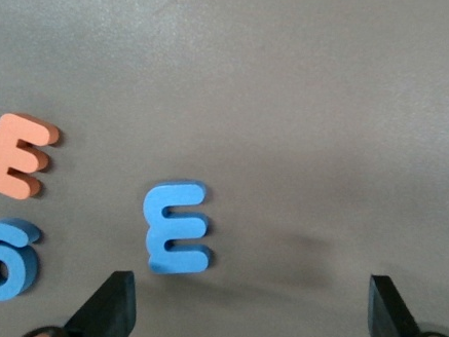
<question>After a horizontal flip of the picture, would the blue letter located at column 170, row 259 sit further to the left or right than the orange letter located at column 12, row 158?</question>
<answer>left</answer>
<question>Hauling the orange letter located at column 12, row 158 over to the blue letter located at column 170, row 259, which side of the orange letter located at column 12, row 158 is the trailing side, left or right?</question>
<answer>left</answer>
